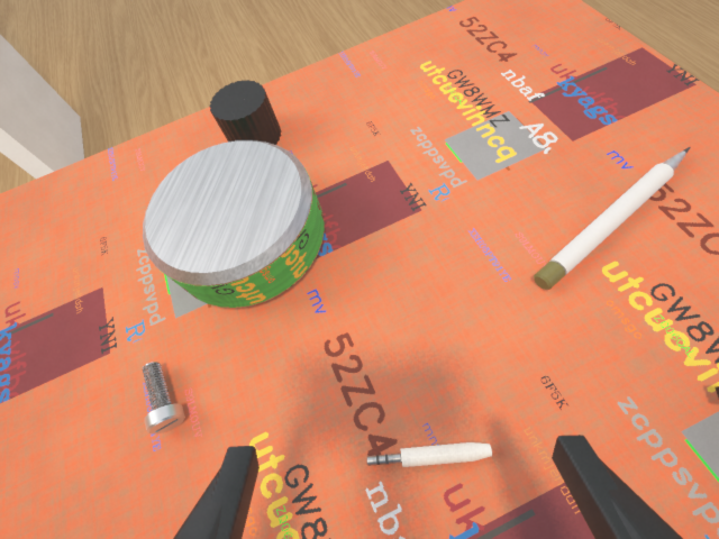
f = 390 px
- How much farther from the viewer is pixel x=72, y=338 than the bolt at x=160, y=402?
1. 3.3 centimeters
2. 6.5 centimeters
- 1
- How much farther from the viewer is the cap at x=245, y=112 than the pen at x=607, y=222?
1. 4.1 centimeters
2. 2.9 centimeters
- 1
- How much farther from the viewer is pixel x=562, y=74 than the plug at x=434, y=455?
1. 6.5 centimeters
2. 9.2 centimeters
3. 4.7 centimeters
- 2
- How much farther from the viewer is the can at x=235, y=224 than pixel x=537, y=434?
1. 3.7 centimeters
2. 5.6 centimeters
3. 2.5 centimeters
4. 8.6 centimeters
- 3
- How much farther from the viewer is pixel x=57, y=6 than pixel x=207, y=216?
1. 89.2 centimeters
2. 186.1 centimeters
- 2
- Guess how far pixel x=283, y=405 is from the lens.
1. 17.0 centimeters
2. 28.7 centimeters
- 1
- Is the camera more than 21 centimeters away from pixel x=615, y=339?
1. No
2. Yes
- 1
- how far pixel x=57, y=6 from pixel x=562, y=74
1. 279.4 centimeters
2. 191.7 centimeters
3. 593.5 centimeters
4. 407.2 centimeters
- 1
